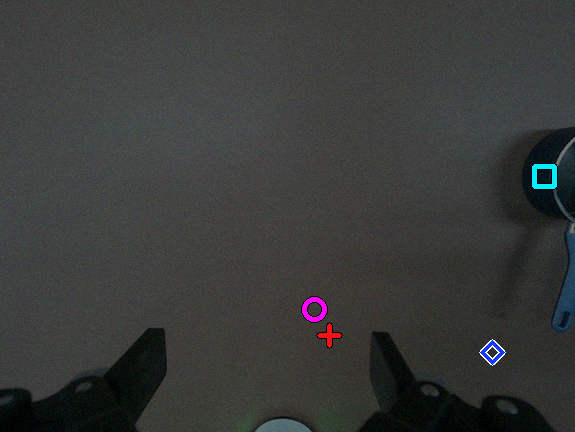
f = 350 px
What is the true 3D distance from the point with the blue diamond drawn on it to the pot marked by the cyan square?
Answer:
about 35.2 cm
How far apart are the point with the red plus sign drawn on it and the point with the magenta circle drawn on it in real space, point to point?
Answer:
about 6.3 cm
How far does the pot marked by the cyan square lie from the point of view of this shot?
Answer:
about 55.5 cm
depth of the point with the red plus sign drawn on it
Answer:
about 68.7 cm
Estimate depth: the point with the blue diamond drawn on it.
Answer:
about 67.7 cm
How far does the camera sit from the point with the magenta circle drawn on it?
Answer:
about 67.9 cm
